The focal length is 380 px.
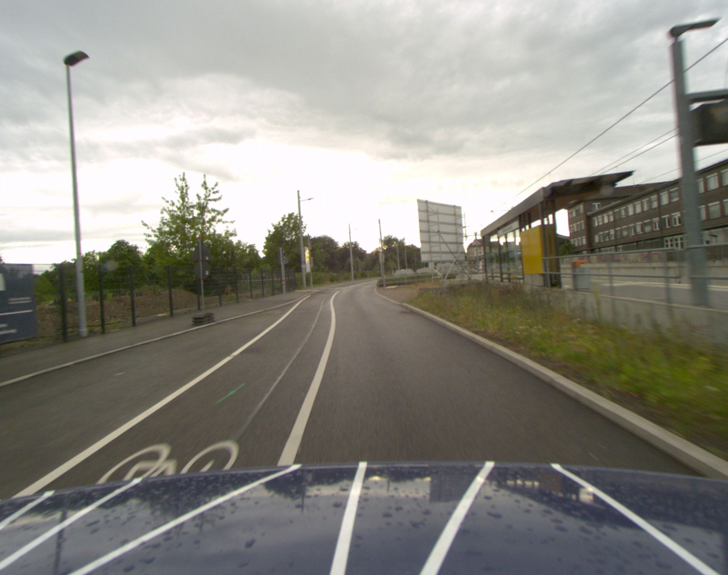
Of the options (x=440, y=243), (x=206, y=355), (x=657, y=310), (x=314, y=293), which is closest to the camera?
(x=657, y=310)

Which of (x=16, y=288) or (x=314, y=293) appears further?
(x=314, y=293)

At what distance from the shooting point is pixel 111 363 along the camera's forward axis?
7.99 meters

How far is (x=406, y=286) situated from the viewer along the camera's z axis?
32654 mm

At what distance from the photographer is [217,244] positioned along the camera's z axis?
40032mm

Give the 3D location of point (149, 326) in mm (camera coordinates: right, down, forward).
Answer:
(-7660, 1369, 13420)

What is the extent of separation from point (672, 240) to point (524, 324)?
6952 cm

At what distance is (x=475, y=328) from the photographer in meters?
9.22

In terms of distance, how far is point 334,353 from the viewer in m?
7.86

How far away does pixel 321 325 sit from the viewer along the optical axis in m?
12.3

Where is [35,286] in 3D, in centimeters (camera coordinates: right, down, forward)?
(-800, -3, 913)

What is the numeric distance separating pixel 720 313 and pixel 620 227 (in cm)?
8549

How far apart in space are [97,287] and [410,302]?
12.5 m

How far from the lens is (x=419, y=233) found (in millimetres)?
17498

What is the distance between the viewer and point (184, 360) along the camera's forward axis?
789 centimetres

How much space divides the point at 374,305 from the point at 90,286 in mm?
11221

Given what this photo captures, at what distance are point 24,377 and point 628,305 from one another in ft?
37.1

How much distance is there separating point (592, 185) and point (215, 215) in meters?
34.2

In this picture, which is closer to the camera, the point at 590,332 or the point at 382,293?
the point at 590,332

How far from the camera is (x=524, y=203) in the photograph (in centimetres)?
1319

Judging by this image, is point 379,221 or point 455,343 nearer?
point 455,343

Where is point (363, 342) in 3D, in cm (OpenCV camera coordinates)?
(-3, 130, 907)

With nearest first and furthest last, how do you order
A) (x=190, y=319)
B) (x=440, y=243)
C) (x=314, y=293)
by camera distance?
1. (x=190, y=319)
2. (x=440, y=243)
3. (x=314, y=293)
